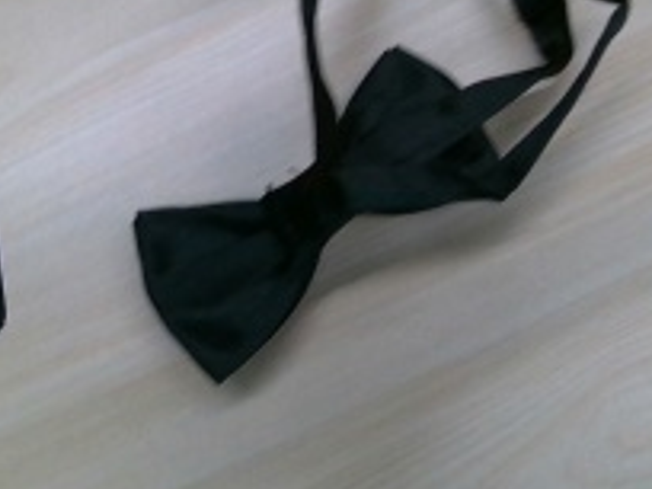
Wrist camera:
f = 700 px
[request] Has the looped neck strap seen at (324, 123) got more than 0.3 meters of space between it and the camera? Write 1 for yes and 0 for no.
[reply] 0
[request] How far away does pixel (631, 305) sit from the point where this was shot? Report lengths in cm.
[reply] It's about 18.6 centimeters away.
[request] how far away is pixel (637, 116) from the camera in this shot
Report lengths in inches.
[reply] Close to 7.7 inches.
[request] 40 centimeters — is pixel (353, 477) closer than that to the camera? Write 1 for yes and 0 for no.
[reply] 1
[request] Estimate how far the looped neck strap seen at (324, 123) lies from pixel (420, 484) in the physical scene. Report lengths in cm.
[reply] I get 9.8 centimeters.
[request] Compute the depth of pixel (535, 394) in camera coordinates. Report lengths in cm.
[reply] Somewhere near 18.3 centimeters.
